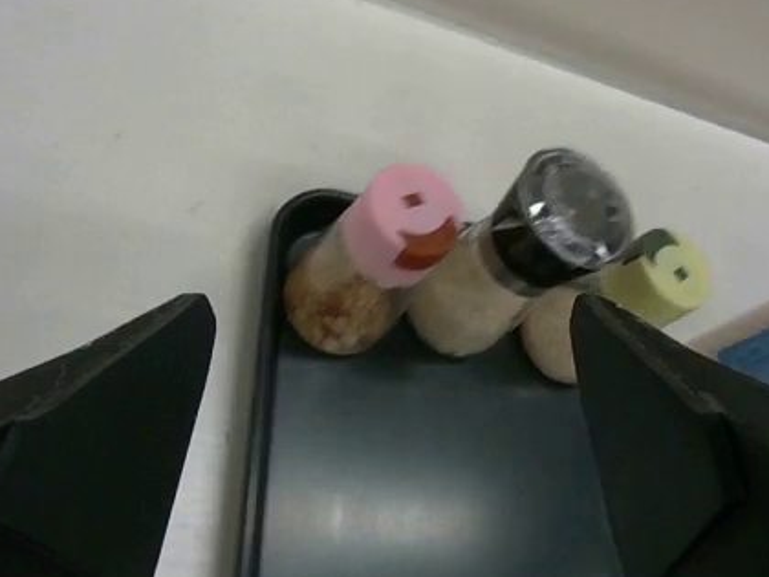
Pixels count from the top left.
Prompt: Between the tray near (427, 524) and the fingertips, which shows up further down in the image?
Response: In the image, the tray near (427, 524) appears further down.

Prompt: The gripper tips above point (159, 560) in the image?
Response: Yes.

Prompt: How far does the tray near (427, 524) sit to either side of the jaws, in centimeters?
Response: For the tray near (427, 524): 1.3cm to the right.

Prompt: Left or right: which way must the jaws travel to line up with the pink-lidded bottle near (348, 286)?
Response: Pretty sure it's left.

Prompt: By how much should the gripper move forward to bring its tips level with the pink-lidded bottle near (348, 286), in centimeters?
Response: 11.4cm along the approach axis.

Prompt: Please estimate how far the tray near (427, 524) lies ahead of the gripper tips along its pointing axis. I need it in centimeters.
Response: Roughly 3.3cm.

